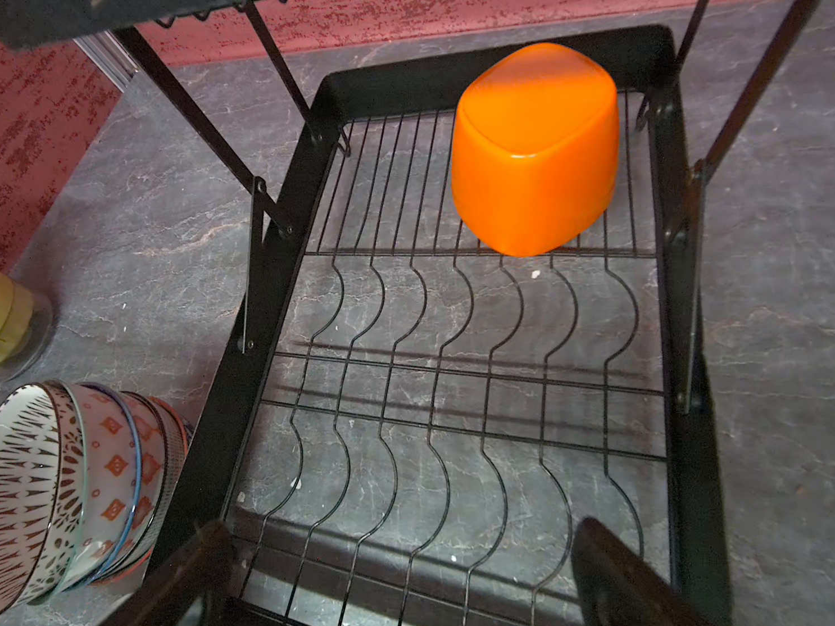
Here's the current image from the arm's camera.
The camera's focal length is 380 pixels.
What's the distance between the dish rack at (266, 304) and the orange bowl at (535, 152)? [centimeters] About 21.2 cm apart.
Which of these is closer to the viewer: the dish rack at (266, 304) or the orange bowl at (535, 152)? The orange bowl is the nearer one.
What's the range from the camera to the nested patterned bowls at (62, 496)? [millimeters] I'd say 190 mm.
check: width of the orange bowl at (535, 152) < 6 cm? Nope.
